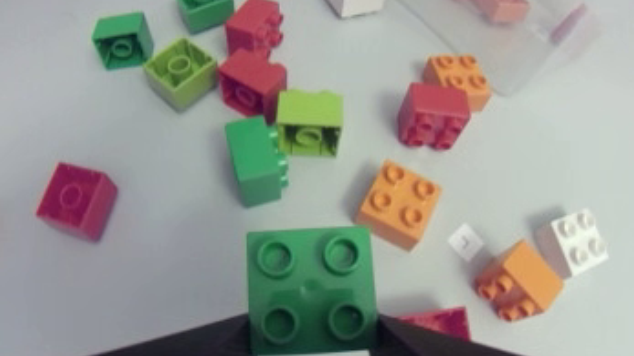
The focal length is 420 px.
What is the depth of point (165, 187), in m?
0.21
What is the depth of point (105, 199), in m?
0.19
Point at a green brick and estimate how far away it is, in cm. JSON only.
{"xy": [309, 263], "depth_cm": 9.7}
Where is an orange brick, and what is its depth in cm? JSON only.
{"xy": [395, 214], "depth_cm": 18.9}
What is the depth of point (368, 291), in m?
0.10
